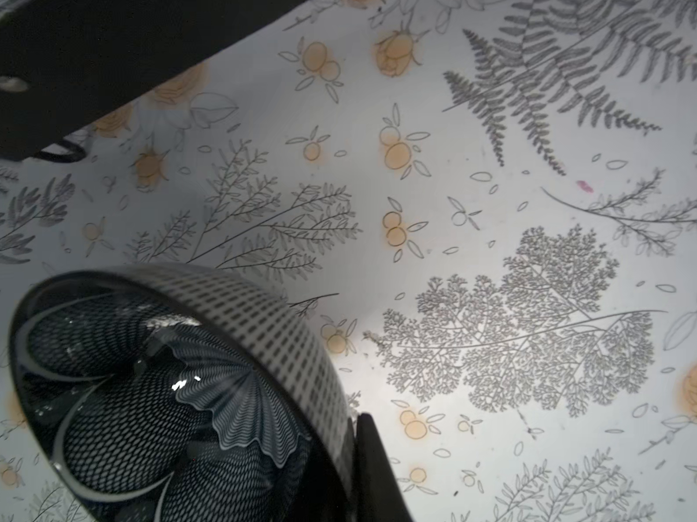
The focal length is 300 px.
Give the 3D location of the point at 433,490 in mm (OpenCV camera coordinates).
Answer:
(45, 115, 160)

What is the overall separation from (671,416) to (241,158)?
0.243m

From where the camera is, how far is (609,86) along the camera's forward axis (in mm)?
135

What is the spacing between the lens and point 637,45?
133 millimetres

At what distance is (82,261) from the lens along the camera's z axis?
0.165 m

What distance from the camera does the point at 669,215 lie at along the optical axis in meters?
0.138

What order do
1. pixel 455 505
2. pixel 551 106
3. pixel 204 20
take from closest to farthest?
pixel 204 20
pixel 551 106
pixel 455 505

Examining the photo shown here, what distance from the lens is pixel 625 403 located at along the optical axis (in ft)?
0.485

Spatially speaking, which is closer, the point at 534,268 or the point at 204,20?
the point at 204,20

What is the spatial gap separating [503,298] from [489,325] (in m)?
0.014

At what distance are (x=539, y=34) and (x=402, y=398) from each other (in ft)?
0.573

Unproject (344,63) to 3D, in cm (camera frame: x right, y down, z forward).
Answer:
(-0.2, -8.9, 14.4)

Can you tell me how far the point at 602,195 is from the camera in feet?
0.459

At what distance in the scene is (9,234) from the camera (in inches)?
6.59

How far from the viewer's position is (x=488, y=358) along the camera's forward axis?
151 mm

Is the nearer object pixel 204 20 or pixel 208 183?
pixel 204 20

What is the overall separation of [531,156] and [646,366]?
10.9 cm

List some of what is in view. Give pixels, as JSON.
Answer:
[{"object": "dark net-patterned bowl", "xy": [171, 394]}]
